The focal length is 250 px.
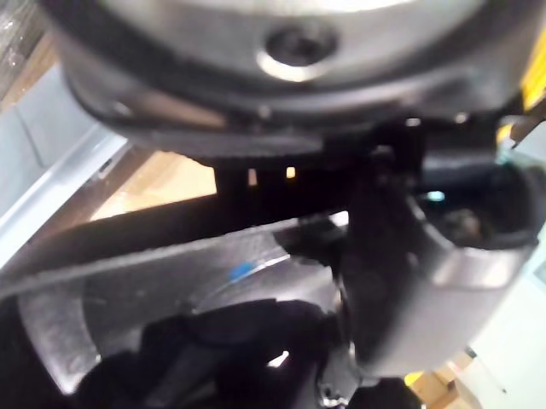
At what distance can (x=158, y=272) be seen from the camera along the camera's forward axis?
3.21 inches

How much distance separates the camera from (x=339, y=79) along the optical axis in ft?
0.151

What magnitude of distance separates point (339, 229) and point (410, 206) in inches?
1.53

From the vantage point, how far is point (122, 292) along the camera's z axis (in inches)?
3.17

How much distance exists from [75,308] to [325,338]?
83mm

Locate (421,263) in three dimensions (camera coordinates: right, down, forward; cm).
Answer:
(2.5, 0.8, 4.7)

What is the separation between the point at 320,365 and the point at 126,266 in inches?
3.02

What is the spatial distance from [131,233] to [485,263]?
87 millimetres

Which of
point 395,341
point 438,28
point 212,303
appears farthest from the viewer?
point 212,303

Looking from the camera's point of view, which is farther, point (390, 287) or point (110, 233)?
point (110, 233)

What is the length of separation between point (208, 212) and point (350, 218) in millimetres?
46

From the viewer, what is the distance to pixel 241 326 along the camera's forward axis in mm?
96

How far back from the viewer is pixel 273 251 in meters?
0.089

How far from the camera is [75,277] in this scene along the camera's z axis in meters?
0.073

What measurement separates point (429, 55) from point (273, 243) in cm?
6.3

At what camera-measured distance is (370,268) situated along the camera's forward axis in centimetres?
6.1

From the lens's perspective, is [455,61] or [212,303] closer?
[455,61]

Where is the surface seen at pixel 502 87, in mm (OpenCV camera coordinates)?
(41, -24, 47)

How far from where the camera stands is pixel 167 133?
56 millimetres

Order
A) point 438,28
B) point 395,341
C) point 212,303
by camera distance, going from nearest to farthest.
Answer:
point 438,28 → point 395,341 → point 212,303

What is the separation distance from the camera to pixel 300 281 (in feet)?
0.315

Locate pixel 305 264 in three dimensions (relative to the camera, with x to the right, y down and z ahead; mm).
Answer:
(8, 17, 93)
